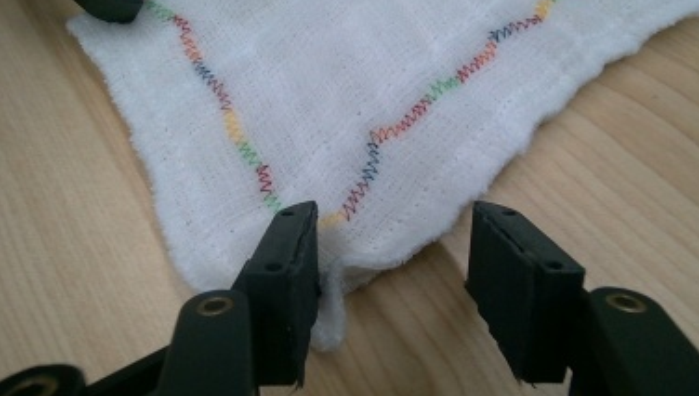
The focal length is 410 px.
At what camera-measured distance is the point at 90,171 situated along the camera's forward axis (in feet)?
0.416

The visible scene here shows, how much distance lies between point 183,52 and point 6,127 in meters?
0.061

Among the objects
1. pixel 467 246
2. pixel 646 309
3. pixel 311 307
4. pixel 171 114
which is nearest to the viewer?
pixel 646 309

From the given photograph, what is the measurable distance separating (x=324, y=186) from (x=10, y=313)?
9.2cm

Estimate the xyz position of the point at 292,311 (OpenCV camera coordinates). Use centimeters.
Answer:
(-1.0, 1.9, 6.9)

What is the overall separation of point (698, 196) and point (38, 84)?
0.218 meters

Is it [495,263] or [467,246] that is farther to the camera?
[467,246]

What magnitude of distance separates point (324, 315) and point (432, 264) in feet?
0.113

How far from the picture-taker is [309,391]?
101 millimetres

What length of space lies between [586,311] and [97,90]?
0.155 meters

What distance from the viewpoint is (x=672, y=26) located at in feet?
0.484

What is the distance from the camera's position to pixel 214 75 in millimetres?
135

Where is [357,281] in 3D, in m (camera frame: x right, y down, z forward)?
(0.002, 0.021, 0.103)

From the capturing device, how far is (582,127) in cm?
13.1

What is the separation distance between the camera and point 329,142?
10.9 cm

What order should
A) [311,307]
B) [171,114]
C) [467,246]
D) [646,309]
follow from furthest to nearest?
1. [171,114]
2. [467,246]
3. [311,307]
4. [646,309]

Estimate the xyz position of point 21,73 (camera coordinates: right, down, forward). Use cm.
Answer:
(-11.4, -4.3, 14.3)

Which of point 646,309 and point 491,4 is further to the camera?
point 491,4

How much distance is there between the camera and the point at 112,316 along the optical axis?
10.9cm

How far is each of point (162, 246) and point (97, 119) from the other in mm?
52

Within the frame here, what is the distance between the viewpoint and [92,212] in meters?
0.121

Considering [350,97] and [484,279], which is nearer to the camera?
[484,279]

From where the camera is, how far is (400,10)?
0.472 feet
